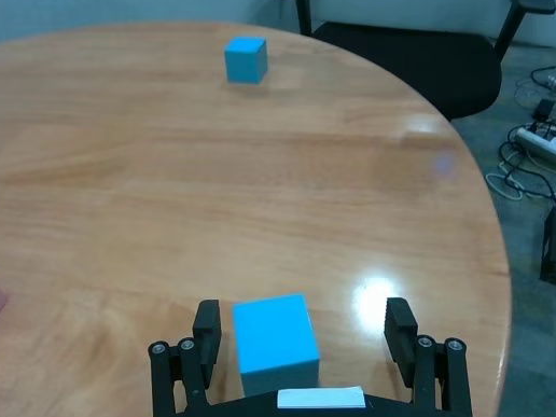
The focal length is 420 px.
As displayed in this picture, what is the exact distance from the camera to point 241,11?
3.606 ft

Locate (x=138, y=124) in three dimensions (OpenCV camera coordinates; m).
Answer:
(-0.112, -0.067, 0.336)

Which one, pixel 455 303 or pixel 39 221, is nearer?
pixel 455 303

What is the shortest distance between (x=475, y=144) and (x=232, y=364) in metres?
1.615

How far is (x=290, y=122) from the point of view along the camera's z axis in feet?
1.076

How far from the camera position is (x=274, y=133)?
319mm

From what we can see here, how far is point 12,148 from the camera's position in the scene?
31.8cm

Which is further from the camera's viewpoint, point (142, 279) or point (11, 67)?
point (11, 67)

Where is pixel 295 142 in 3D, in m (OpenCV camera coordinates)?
(0.013, -0.048, 0.308)

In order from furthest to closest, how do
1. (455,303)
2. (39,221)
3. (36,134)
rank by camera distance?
(36,134)
(39,221)
(455,303)

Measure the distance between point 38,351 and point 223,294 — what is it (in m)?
0.088

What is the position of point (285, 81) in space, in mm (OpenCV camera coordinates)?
(6, -115, 379)

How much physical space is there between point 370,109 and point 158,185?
0.578 ft

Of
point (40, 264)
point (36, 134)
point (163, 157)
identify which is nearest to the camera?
point (40, 264)

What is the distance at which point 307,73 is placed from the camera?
15.26 inches

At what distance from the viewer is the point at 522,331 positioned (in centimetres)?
102.0

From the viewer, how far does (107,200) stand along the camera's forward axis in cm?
27.0

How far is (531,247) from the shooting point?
1.206 meters

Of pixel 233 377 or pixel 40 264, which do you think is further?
pixel 40 264

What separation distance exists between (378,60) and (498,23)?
39.4 centimetres

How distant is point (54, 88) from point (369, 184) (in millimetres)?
305

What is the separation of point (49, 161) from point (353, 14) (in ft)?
3.945

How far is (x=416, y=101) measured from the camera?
13.53 inches
